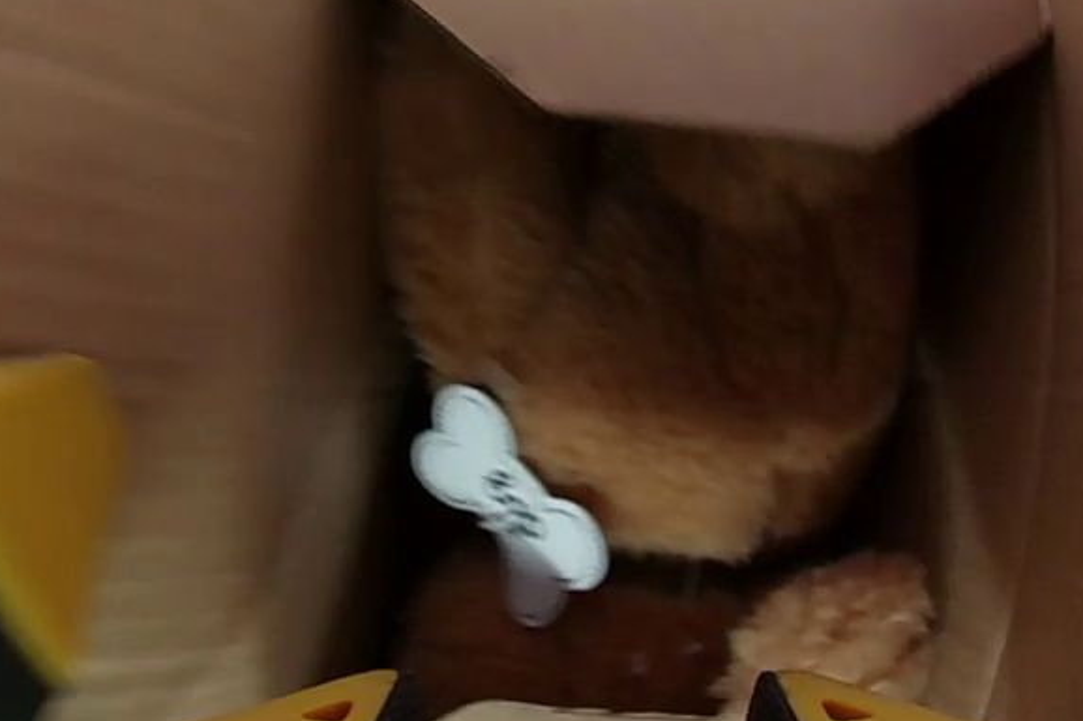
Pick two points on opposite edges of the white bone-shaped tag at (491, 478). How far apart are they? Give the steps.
Actual size: about 5.3 cm
Opposite edges: (434, 397), (571, 591)
Apparent size = sqrt((571 - 434)^2 + (591 - 397)^2) = 237 px
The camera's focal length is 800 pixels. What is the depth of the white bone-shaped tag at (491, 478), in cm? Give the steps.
Distance from the camera = focal length * actual size / apparent size = 800 * 5.3 / 237 = 17.9 cm
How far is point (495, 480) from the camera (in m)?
0.171
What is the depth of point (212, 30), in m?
0.106
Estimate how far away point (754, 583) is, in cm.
16.6
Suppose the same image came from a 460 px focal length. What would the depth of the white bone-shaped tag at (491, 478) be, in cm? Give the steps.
Distance from the camera = focal length * actual size / apparent size = 460 * 5.3 / 237 = 10.3 cm
